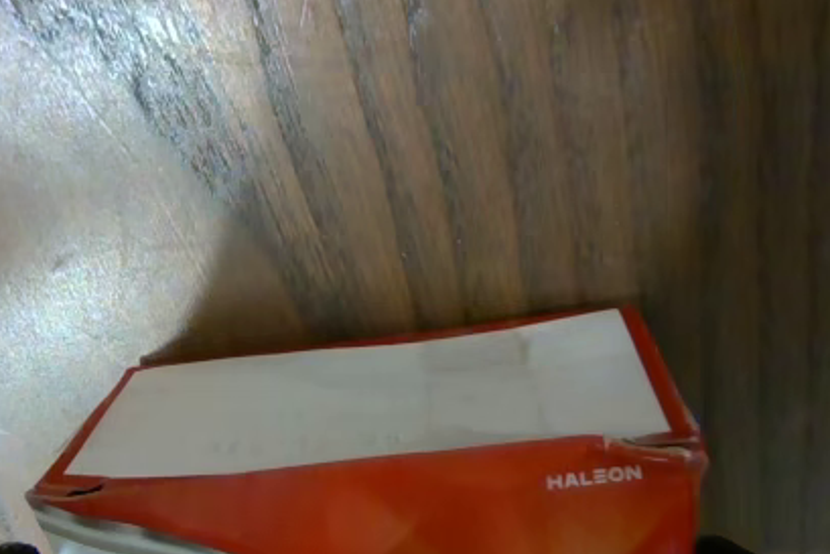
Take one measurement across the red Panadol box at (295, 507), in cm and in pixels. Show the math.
Real span ≈ 7.0 cm
Edge pixels: (33, 507), (697, 507)
Apparent span = 697 - 33 = 664 px
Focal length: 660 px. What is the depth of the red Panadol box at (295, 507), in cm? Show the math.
Distance from the camera = focal length · real span / apparent span = 660 · 7.0 / 664 = 7.0 cm
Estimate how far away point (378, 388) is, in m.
0.08
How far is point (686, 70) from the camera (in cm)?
7.2
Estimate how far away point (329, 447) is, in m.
0.07
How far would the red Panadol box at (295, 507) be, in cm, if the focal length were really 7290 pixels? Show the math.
Distance from the camera = focal length · real span / apparent span = 7290 · 7.0 / 664 = 76.9 cm
